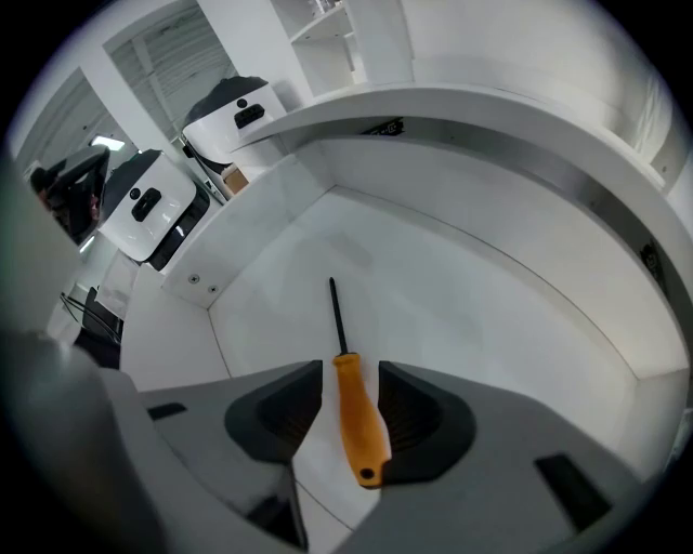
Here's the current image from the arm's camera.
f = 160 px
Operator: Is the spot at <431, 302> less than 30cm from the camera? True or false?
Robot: true
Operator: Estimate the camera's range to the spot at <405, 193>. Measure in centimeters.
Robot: around 17.7cm
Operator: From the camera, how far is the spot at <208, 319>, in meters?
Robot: around 0.197m
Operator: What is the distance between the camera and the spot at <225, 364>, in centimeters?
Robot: around 16.4cm
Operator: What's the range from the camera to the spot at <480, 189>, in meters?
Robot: around 0.109m
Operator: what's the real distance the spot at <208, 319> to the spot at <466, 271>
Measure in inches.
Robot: around 13.2in
